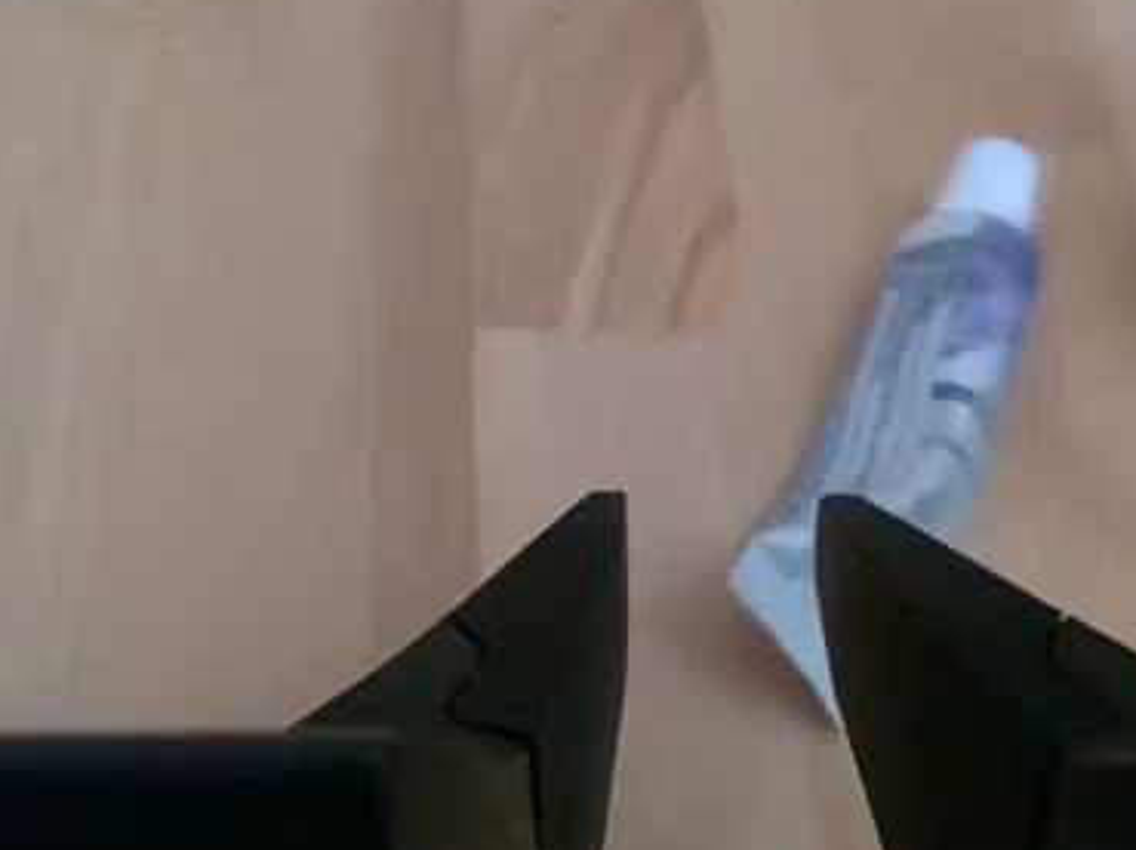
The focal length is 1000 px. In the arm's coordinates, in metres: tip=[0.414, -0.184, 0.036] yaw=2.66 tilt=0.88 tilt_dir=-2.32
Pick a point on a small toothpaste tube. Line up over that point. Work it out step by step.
Small toothpaste tube: pixel (906, 411)
Where the gripper would land: (634, 622)
Gap right in the image ~ 0.037 m
Gap up in the image ~ 0.029 m
Image right, in the arm's axes = (cos(yaw), sin(yaw)) = (cos(2.66), sin(2.66)) = (-0.886, 0.463)
Image up, in the arm's axes = (-sin(yaw), cos(yaw)) = (-0.463, -0.886)
Move = gap right * image right + gap up * image up = 0.037 * (-0.886, 0.463) + 0.029 * (-0.463, -0.886) = (-0.046, -0.009) m
New position = tip + move = (0.414, -0.184) + (-0.046, -0.009) = (0.368, -0.193) m
Distance to move = sqrt((-0.046)**2 + (-0.009)**2) = 0.047 m
Lined up to begin with (within 0.02 m)? 0.047 >= 0.02, so no
